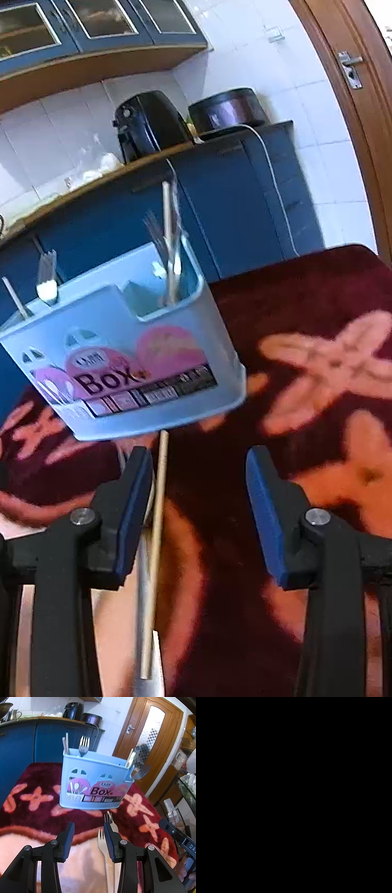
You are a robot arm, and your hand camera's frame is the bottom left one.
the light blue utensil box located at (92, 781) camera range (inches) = 8.0
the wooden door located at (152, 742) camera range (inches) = 44.9
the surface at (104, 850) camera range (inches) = 6.8
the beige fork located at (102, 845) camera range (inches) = 7.1
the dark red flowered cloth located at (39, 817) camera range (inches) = 7.2
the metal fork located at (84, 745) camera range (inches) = 8.2
